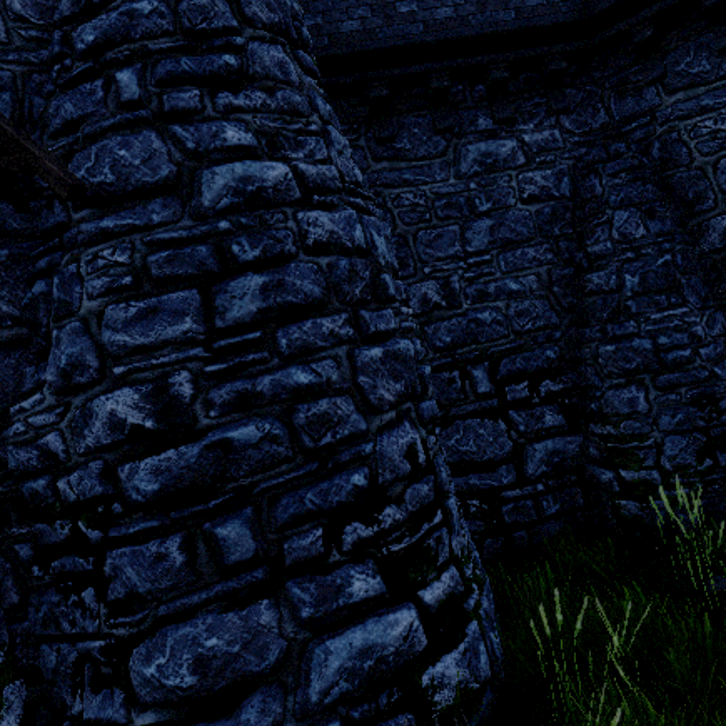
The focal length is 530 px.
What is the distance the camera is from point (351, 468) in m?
4.77

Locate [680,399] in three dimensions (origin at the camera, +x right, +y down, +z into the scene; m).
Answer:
(4.41, 0.50, 7.29)

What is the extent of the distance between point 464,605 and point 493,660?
0.57m

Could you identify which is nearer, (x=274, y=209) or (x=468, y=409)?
(x=274, y=209)

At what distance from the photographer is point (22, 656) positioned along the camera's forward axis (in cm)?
484

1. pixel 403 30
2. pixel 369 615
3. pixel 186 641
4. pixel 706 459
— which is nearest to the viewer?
pixel 186 641

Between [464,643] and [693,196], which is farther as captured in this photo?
[693,196]

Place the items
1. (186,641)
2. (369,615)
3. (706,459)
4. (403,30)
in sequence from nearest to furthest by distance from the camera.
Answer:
(186,641) → (369,615) → (706,459) → (403,30)

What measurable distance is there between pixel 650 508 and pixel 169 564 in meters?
6.36

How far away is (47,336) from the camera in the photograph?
192 inches

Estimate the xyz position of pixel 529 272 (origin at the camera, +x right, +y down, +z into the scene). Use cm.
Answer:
(275, -149, 860)

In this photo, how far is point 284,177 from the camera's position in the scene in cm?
492

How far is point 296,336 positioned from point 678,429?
569 centimetres

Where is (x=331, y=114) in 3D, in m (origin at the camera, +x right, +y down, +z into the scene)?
(-0.35, -2.80, 5.86)

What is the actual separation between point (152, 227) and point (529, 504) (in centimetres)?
687

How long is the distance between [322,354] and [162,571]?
2125 millimetres

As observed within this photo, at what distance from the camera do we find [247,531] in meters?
4.48

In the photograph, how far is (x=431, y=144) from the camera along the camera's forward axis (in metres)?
8.54

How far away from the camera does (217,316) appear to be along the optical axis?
4533 millimetres

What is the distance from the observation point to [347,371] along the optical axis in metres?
4.81

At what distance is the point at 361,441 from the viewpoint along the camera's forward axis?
15.9ft

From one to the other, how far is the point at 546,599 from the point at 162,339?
16.4 feet
